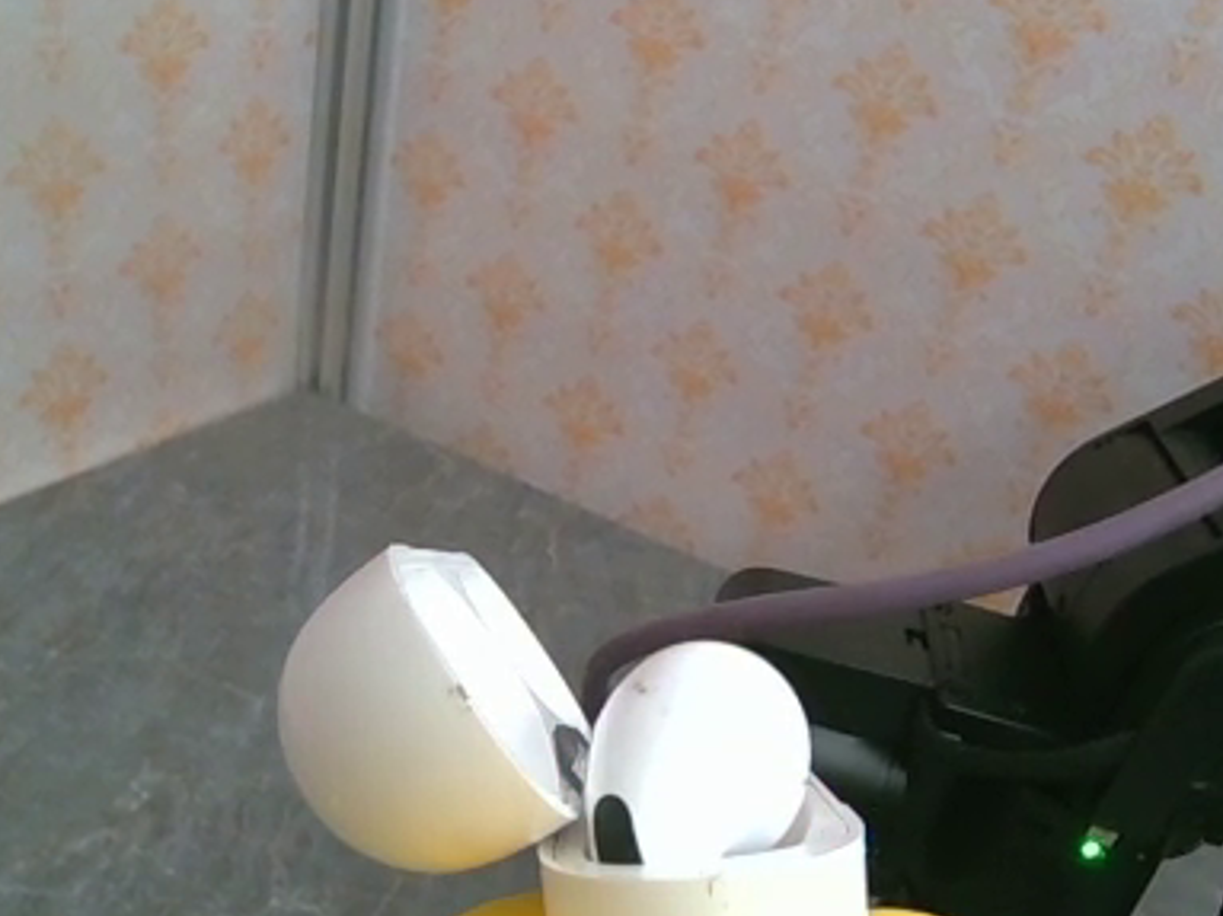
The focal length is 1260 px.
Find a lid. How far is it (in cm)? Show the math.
Location: (435, 726)
Opposite edges: (336, 591), (512, 854)
Size in the image = sqrt((512 - 336)^2 + (854 - 591)^2) = 316 px
True size: about 2.0 cm
Depth = focal length * true size / size in the image = 1260 * 2.0 / 316 = 8.0 cm
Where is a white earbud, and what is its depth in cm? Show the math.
Location: (697, 764)
Opposite edges: (589, 759), (809, 759)
Size in the image = 809 - 589 = 220 px
True size: about 1.5 cm
Depth = focal length * true size / size in the image = 1260 * 1.5 / 220 = 8.6 cm
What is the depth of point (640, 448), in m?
0.822
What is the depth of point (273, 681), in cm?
58.0
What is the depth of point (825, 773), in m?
0.293
